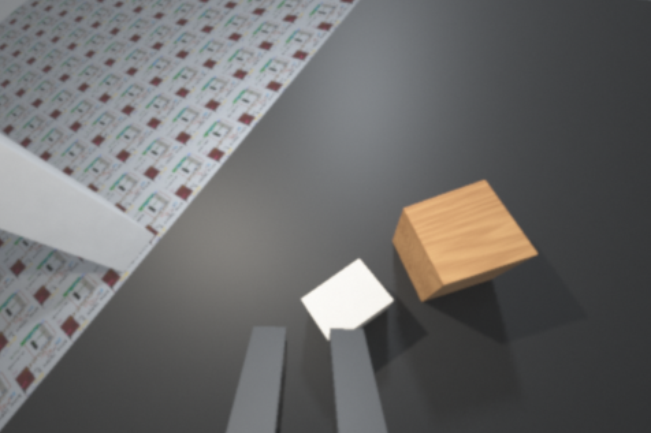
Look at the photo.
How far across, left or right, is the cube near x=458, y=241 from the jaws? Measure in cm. right: 9.7 cm
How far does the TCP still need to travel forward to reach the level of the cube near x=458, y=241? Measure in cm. 7.8 cm
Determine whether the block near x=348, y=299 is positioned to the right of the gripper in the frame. yes
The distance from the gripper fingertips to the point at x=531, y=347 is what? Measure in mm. 188 mm
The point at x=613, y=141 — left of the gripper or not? no
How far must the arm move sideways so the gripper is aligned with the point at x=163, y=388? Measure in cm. left: 12.5 cm
